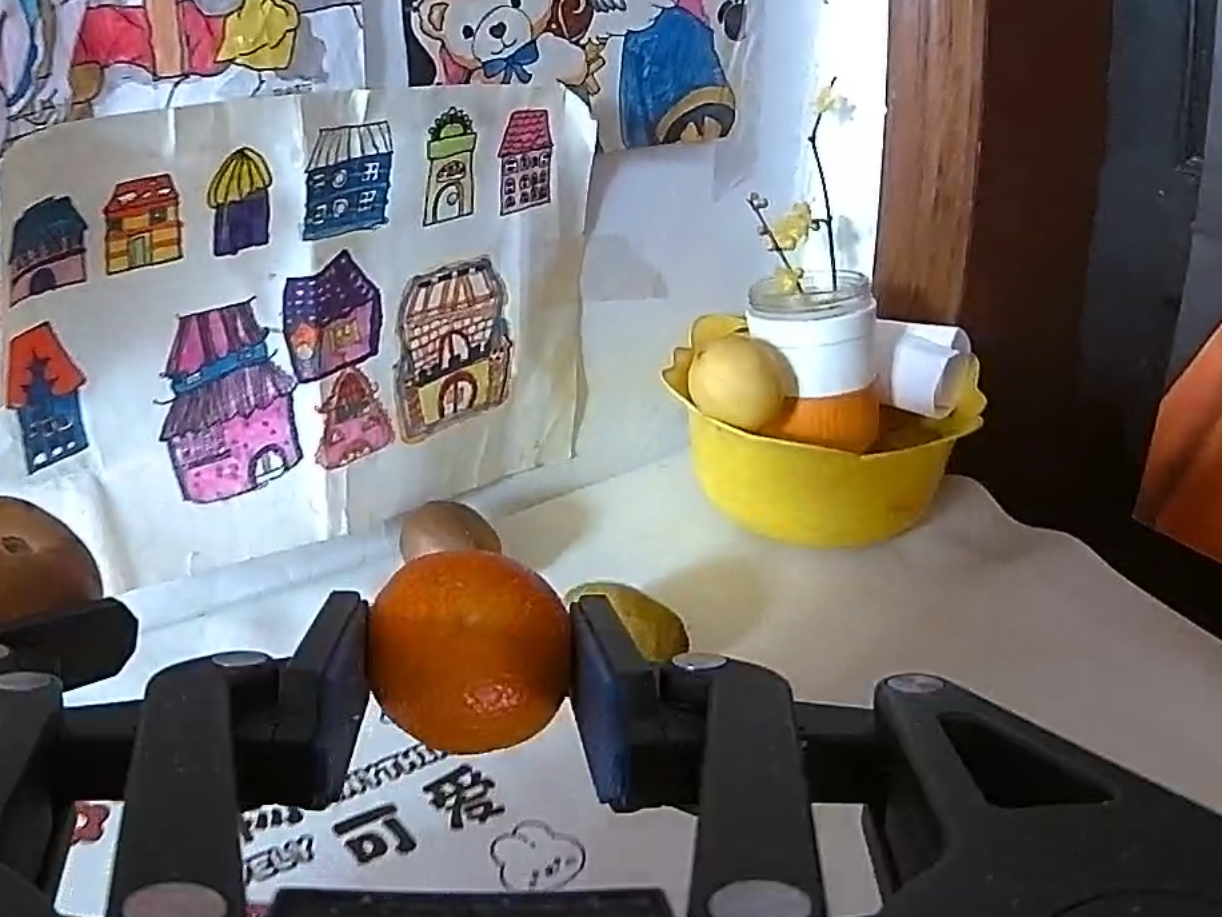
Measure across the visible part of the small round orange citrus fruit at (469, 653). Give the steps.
Actual size ≈ 2.9 cm
Opposite edges: (469, 550), (469, 753)
Size in pixels = 753 - 550 = 203 px
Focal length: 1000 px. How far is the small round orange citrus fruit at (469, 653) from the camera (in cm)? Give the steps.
Depth = focal length × actual size / size in pixels = 1000 × 2.9 / 203 = 14.3 cm
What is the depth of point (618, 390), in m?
0.694
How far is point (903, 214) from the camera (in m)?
0.656
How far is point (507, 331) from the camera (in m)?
0.624
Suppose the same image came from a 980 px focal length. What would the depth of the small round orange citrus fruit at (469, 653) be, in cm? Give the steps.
Depth = focal length × actual size / size in pixels = 980 × 2.9 / 203 = 14.0 cm
